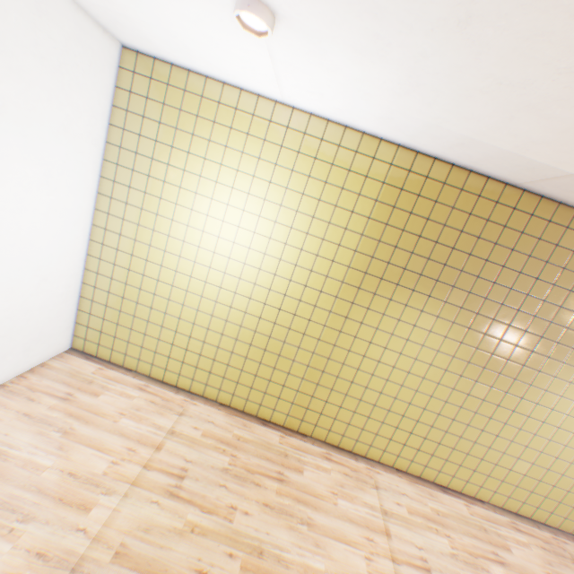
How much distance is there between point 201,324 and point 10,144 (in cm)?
286

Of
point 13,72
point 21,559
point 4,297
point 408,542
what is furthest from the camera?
point 408,542

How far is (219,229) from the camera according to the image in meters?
4.01

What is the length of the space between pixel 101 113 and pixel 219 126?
149 centimetres

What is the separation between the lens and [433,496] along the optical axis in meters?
4.33

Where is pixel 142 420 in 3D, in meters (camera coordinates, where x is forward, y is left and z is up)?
(3.85, 1.94, -1.79)

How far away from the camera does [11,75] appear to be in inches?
102

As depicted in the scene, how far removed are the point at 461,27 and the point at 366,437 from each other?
4.83 m

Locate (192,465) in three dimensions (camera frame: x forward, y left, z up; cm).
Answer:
(348, 115, -217)

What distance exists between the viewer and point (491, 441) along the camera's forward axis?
4348 mm

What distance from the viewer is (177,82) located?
364 centimetres

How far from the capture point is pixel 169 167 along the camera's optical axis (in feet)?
12.7

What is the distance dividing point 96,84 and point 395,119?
3.50m

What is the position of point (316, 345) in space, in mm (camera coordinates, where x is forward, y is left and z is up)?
(4270, -434, -874)

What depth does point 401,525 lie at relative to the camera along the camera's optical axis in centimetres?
369

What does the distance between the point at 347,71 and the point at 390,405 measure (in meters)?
4.25

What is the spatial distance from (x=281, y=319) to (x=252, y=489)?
2.13 meters

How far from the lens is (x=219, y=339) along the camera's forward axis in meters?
4.40

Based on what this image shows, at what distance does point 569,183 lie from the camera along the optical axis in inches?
115

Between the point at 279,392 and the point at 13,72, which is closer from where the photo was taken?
the point at 13,72

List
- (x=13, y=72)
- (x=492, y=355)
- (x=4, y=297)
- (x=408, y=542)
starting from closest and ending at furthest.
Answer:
1. (x=13, y=72)
2. (x=4, y=297)
3. (x=408, y=542)
4. (x=492, y=355)

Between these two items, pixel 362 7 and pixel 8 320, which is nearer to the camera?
pixel 362 7
